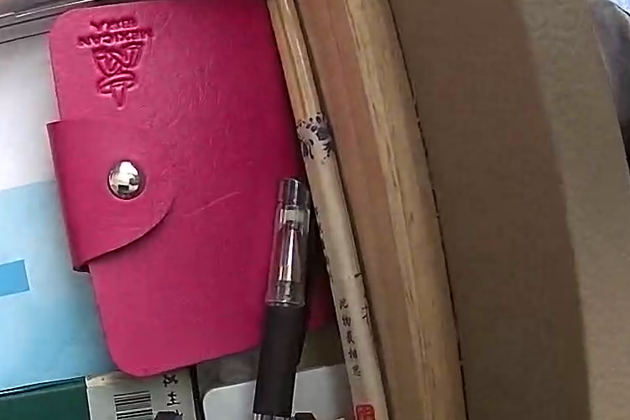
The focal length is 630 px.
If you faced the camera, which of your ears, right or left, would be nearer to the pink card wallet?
Right
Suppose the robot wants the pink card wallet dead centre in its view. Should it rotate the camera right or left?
Left
